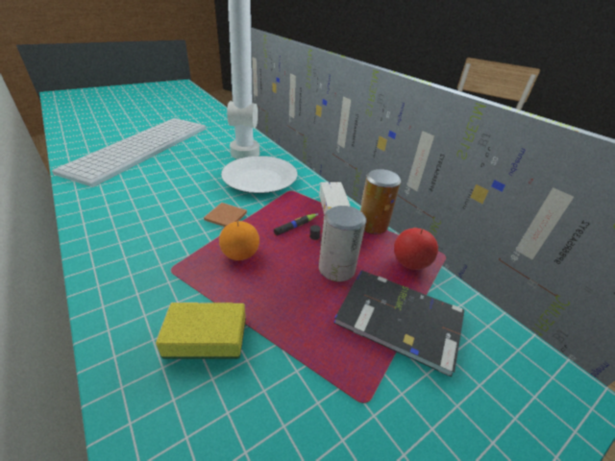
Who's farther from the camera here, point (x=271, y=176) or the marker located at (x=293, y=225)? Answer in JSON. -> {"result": "point (x=271, y=176)"}
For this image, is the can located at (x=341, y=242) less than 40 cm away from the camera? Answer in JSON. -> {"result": false}
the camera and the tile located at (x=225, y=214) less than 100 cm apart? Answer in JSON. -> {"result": true}
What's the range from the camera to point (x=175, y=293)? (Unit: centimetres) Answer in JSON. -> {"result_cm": 53}
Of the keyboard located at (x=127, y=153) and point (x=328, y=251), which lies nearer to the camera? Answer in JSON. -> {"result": "point (x=328, y=251)"}
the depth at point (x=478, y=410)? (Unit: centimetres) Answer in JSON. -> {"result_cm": 41}
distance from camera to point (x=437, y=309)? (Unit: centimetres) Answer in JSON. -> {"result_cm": 52}
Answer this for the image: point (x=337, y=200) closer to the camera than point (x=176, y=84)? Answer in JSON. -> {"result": true}
